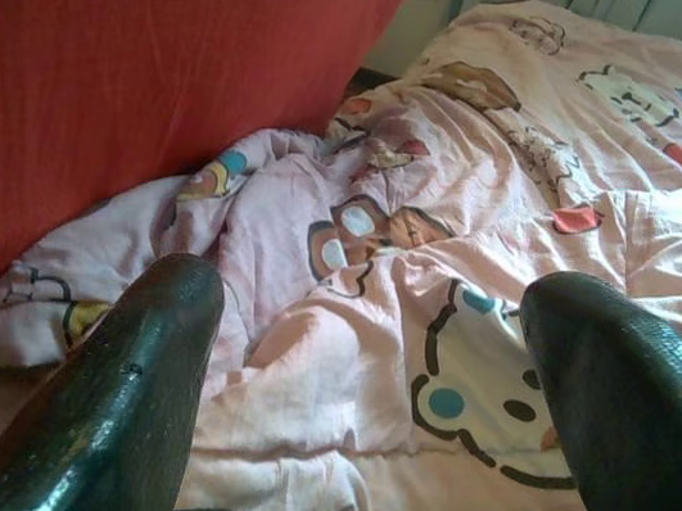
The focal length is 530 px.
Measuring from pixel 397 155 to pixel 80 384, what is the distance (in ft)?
2.096

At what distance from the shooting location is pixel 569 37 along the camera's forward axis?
107.1 centimetres

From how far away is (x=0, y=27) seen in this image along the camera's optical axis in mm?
228

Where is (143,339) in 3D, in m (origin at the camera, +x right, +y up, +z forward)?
(-0.026, -0.011, 0.069)

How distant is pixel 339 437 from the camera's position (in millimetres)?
371

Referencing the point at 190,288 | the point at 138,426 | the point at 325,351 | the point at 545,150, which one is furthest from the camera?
the point at 545,150

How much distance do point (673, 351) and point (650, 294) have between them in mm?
506

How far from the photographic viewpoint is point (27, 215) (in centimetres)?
34.8

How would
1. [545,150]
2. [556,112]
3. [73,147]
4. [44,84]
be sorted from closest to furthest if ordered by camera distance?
1. [44,84]
2. [73,147]
3. [545,150]
4. [556,112]

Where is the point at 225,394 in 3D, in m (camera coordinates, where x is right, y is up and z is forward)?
(-0.074, -0.089, 0.327)

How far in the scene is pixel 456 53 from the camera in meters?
0.988

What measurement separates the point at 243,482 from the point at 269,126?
40.9 centimetres

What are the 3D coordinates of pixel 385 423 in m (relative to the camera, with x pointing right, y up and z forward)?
(0.033, -0.126, 0.387)

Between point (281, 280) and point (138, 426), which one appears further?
point (281, 280)

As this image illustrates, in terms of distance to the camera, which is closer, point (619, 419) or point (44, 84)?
point (619, 419)

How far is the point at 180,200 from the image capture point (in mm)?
459

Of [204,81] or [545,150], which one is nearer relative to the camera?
[204,81]

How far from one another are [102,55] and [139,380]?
28.8cm

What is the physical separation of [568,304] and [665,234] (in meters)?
0.580

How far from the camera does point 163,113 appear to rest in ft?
1.307

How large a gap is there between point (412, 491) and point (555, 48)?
959 mm

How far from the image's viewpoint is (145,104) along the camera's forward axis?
37.0 centimetres

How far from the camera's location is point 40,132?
297 mm
